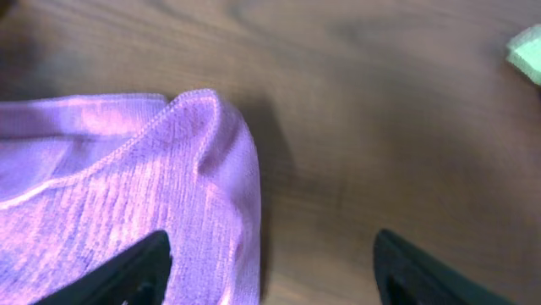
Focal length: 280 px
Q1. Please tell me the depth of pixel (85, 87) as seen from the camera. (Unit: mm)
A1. 223 mm

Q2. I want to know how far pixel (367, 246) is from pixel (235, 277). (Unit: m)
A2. 0.092 m

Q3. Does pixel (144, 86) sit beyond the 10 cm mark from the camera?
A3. yes

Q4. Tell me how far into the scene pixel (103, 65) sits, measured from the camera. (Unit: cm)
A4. 23.0 cm

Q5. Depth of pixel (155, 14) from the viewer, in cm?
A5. 24.9 cm

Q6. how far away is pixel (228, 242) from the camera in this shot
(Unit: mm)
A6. 184 mm

